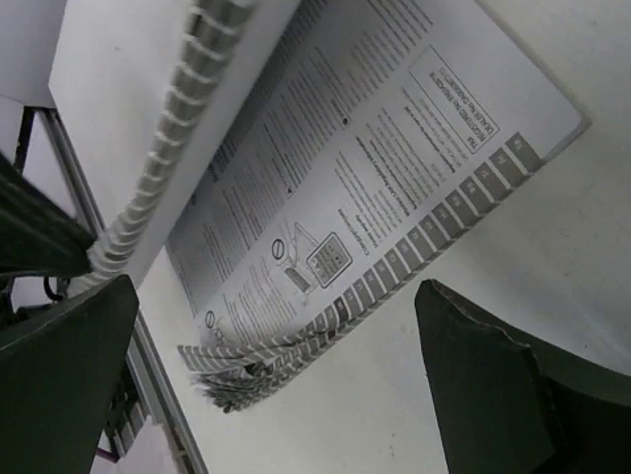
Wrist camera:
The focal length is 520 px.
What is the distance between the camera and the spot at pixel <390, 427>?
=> ~23.1 centimeters
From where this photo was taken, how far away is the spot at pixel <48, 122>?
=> ~62.1 centimeters
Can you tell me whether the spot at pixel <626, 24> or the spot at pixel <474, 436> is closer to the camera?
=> The spot at pixel <474, 436>
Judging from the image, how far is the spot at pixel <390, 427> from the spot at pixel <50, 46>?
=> ~58.6 centimeters
